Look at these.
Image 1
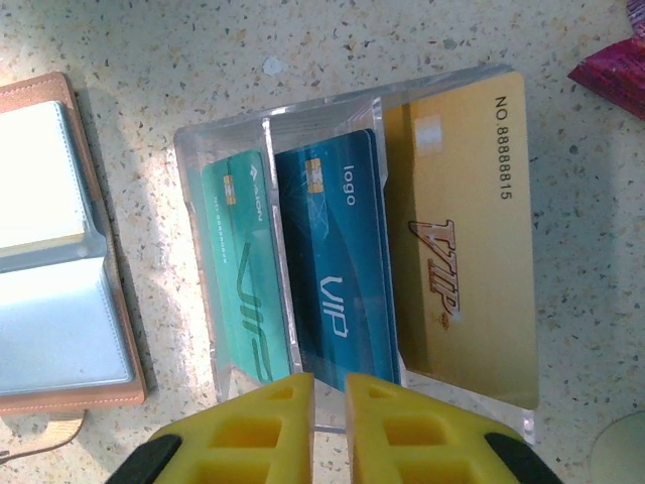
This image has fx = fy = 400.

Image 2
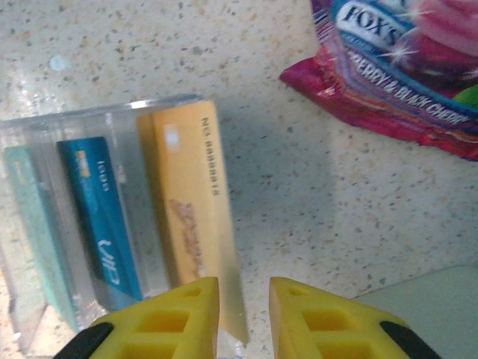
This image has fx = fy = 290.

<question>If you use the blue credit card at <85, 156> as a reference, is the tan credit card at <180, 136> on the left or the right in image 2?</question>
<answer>Right</answer>
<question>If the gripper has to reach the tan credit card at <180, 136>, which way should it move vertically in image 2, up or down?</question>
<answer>Up</answer>
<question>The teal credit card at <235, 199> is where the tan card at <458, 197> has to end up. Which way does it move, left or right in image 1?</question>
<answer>Left</answer>
